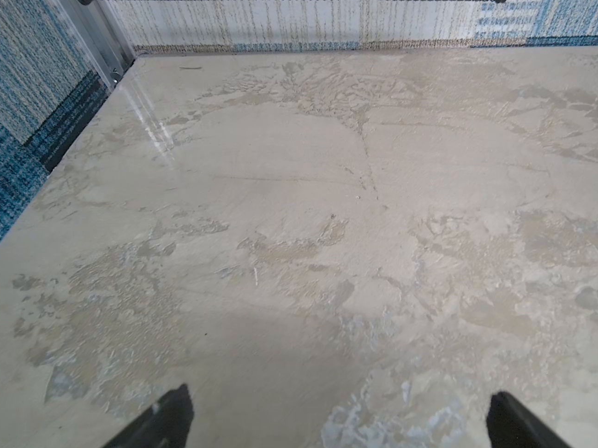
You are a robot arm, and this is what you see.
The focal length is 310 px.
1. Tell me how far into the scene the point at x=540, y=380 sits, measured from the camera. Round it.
5 inches.
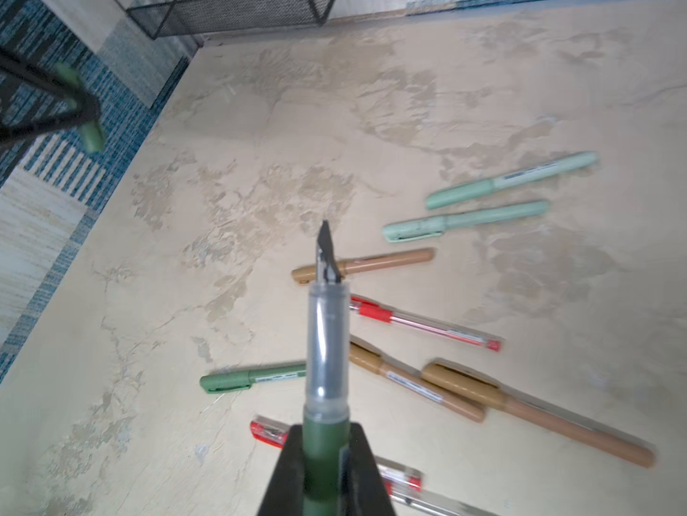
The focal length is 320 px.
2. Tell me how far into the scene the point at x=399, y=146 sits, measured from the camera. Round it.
14 inches.
